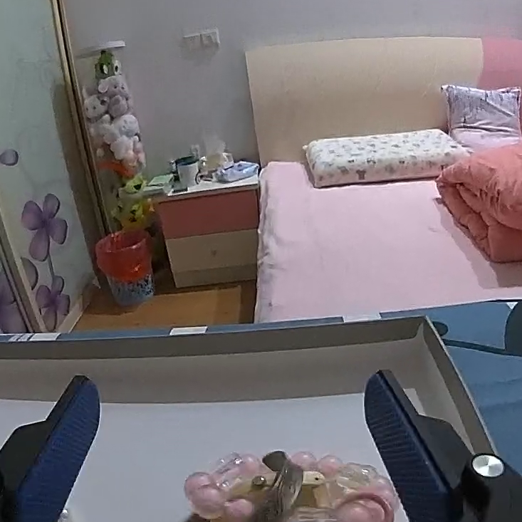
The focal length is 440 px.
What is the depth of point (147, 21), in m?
1.881
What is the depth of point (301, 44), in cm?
185.7
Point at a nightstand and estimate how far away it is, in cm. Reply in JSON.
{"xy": [211, 218], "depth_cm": 188.6}
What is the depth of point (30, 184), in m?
1.637
